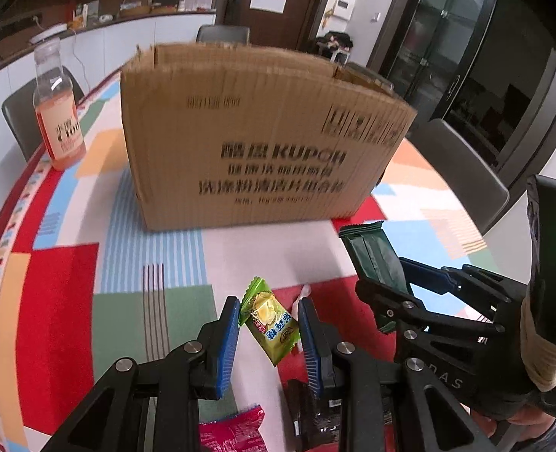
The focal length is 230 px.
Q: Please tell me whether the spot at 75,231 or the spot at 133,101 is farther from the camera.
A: The spot at 75,231
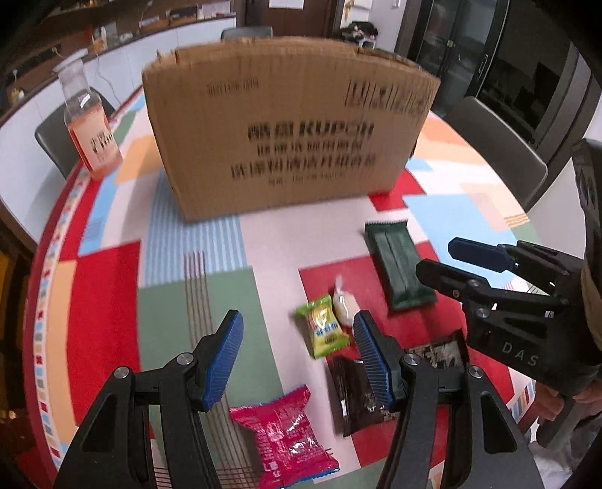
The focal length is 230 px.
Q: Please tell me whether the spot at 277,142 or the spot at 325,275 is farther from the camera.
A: The spot at 325,275
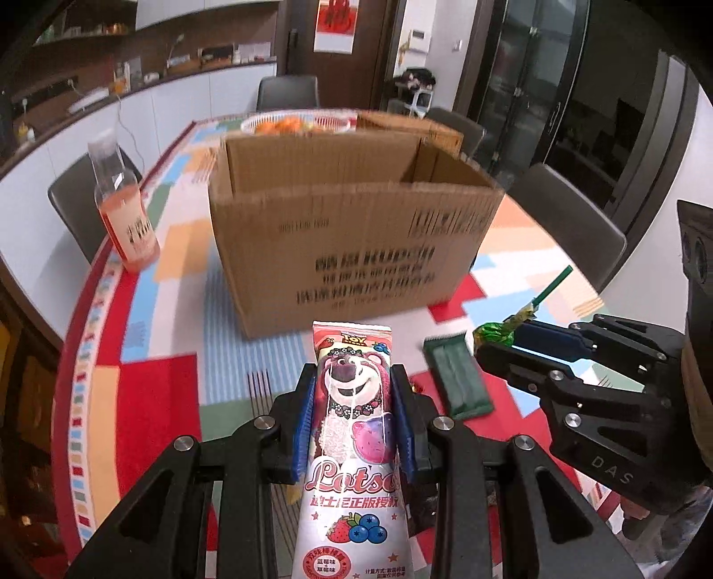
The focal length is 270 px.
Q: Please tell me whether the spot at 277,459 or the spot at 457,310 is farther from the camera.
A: The spot at 457,310
